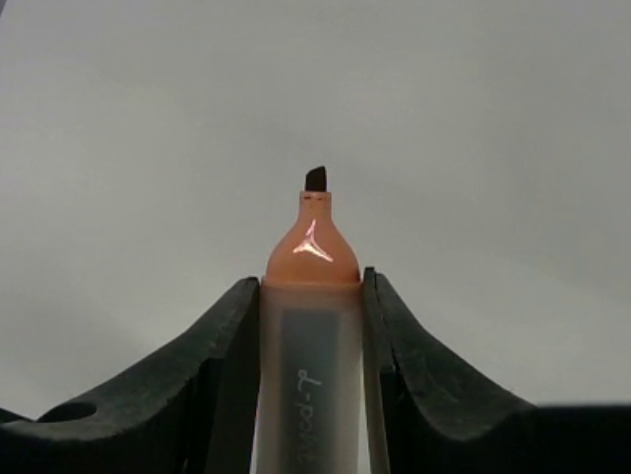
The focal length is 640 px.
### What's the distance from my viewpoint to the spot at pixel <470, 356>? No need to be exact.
about 27 cm

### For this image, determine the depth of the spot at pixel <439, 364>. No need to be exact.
about 9 cm

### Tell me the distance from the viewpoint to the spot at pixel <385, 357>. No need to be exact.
about 10 cm

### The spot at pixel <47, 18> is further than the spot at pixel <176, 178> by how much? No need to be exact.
about 10 cm

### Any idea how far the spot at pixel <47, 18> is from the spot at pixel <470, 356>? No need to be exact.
about 42 cm

